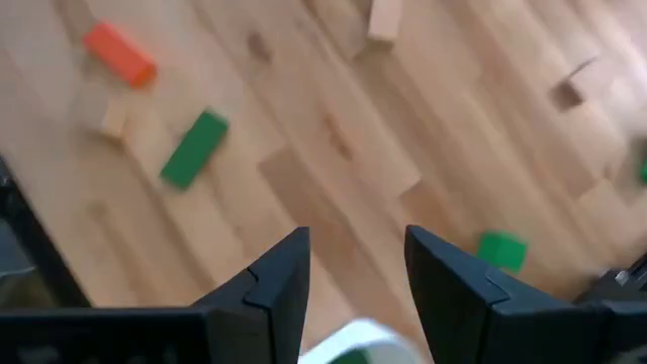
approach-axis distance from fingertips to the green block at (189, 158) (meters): 0.19
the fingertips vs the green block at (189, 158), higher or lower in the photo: lower
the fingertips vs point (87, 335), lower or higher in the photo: higher
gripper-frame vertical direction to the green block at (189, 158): down
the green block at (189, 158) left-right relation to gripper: left
